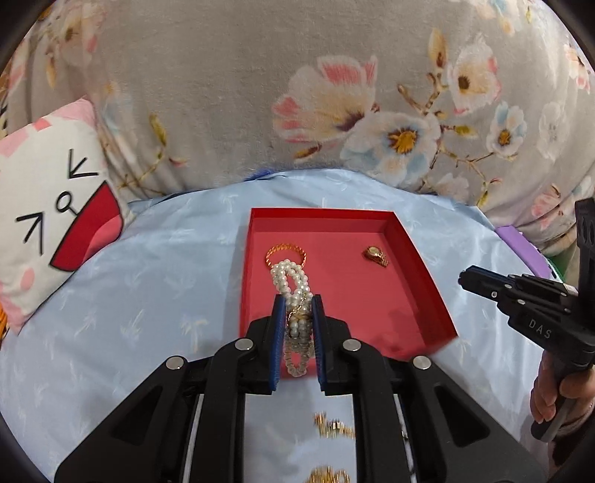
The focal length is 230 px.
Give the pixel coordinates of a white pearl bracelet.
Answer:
(292, 281)

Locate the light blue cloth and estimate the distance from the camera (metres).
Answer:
(149, 297), 0.263 metres

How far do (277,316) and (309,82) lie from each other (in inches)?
14.20

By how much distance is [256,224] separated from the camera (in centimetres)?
36.2

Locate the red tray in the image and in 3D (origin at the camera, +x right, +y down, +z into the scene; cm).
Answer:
(431, 297), at (17.8, 7.4, 26.0)

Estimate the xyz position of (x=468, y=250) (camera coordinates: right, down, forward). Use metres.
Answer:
(0.354, 0.019, 0.379)

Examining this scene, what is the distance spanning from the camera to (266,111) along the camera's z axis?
0.35 meters

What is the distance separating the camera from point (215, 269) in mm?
316

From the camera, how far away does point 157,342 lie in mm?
217

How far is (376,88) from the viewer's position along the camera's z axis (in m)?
0.31

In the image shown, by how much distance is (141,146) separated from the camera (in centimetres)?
35.0

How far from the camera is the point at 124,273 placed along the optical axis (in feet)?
0.92

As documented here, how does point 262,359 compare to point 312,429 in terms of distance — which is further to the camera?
point 312,429

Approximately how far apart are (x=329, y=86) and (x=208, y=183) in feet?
0.99

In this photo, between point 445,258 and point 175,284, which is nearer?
point 175,284

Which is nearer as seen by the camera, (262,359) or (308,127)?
(262,359)

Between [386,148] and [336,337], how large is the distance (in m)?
0.43

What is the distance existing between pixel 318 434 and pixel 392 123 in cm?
48.7

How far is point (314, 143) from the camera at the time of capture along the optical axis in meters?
0.40

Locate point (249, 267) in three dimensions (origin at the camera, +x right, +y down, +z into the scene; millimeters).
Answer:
(-63, 34, 292)
